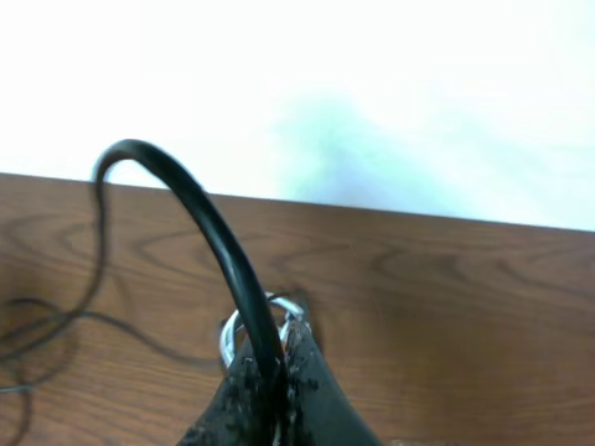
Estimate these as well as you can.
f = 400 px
The distance between the lens and pixel [161, 228] is 0.565 m.
The image puts pixel [554, 179] at a depth of 0.524 m.
As for pixel [190, 341] and pixel [303, 65], the farther away is pixel [190, 341].
Measured point to point, pixel [303, 65] and pixel [161, 228] are 0.305 m apart.
Pixel [251, 50] appears at a camera distance of 0.398 m.
Pixel [289, 96] sits 0.436 m from the camera.
The z-distance from the camera to pixel [528, 93] is 0.426 m.
